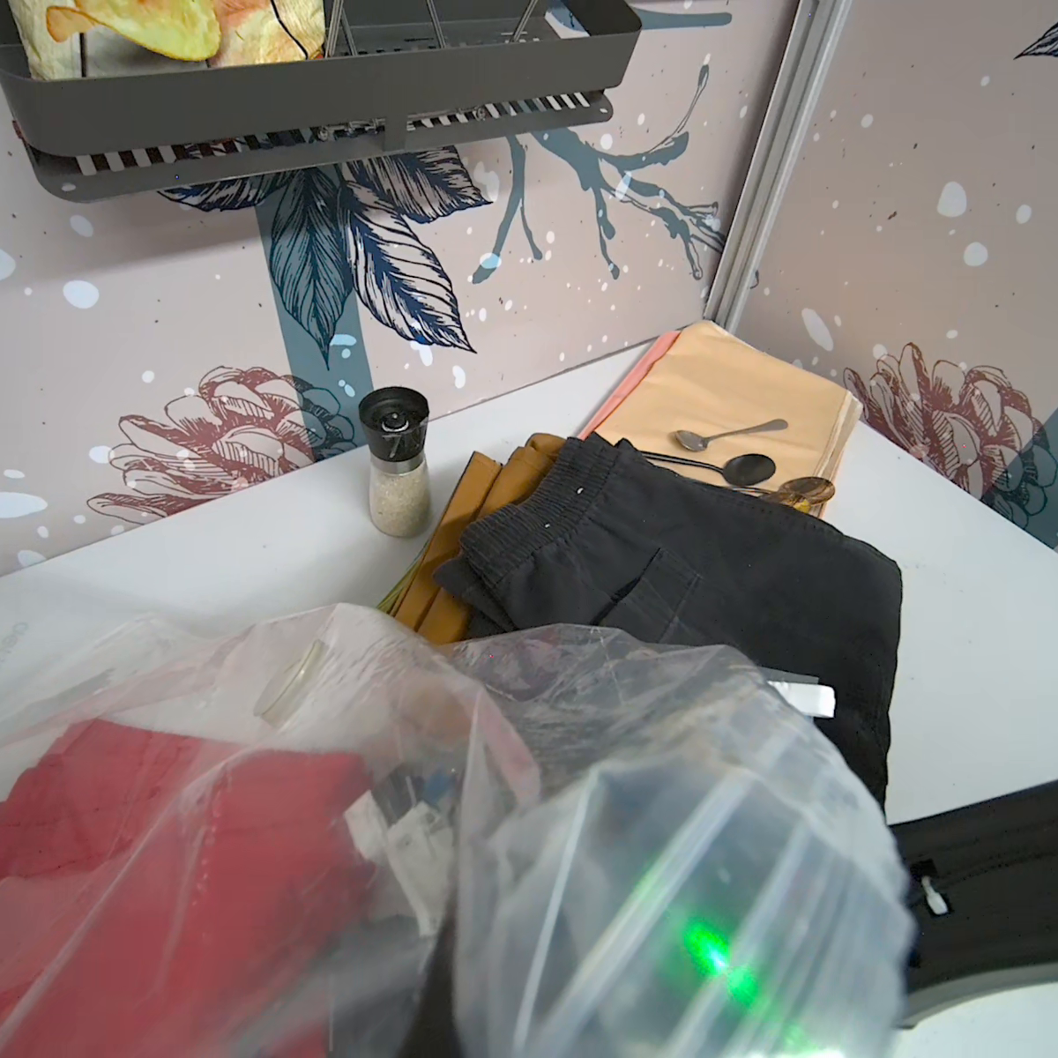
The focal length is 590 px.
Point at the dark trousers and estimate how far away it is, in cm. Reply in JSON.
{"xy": [662, 556], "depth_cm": 41.2}
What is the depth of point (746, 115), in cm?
78.4
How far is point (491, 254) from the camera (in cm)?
69.0
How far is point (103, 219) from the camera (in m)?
0.467
